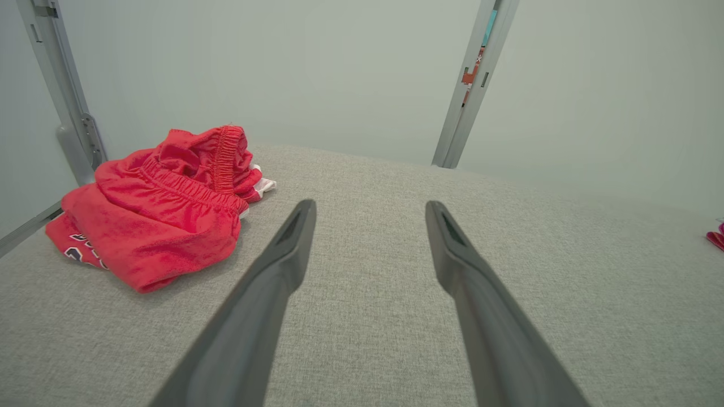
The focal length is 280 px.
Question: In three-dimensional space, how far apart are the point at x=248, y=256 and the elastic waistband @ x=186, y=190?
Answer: Around 7.6 centimetres.

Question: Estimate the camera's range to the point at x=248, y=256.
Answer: Around 23.7 centimetres.

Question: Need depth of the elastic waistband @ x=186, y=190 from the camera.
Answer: Around 23.2 centimetres.

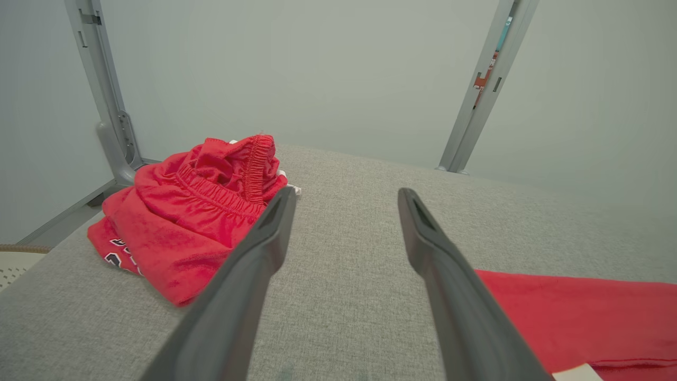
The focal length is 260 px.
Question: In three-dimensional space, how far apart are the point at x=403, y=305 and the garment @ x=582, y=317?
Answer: Around 15.4 centimetres.

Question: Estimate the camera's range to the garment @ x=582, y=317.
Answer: Around 20.8 centimetres.

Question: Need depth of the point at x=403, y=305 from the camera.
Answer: Around 20.7 centimetres.

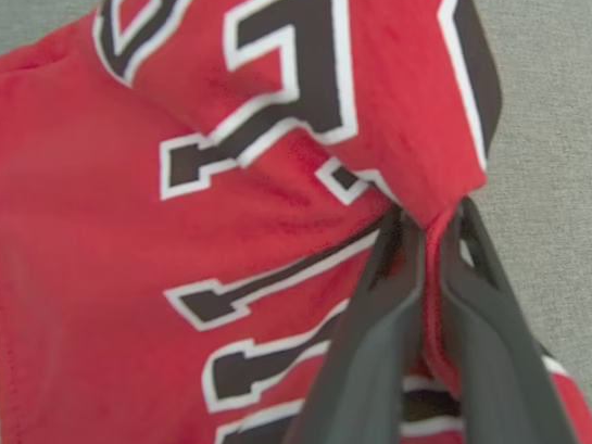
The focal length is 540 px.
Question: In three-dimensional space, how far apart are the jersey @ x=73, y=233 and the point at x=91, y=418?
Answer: Around 5.8 centimetres.

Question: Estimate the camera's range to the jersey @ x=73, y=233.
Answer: Around 19.3 centimetres.

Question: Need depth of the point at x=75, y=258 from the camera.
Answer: Around 19.1 centimetres.

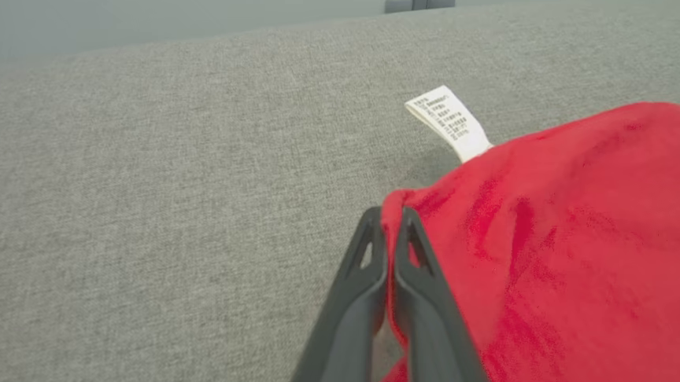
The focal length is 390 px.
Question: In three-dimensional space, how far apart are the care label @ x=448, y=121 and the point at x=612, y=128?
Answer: Around 8.0 centimetres.

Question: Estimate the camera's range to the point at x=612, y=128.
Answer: Around 16.4 centimetres.

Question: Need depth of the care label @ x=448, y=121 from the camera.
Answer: Around 15.4 centimetres.

